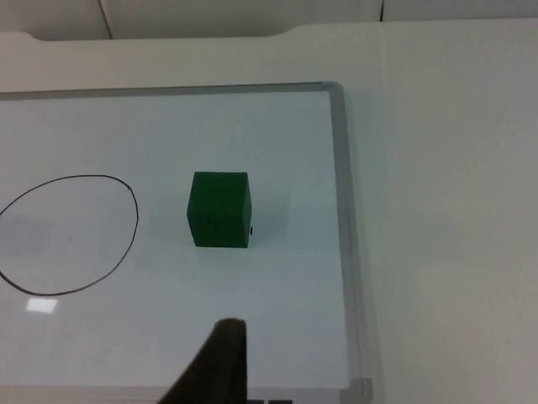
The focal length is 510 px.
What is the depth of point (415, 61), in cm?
63.5
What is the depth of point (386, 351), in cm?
39.8
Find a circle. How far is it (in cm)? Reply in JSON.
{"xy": [71, 236], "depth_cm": 49.0}
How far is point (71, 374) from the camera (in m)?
0.402
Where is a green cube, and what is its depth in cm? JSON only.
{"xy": [220, 209], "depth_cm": 43.1}
